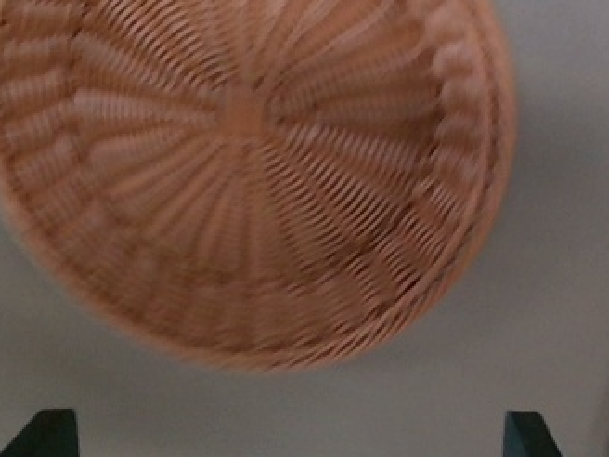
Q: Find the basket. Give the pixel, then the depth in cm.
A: 244,95, 41.9 cm
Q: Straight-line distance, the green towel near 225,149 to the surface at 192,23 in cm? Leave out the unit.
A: can't see any green towel
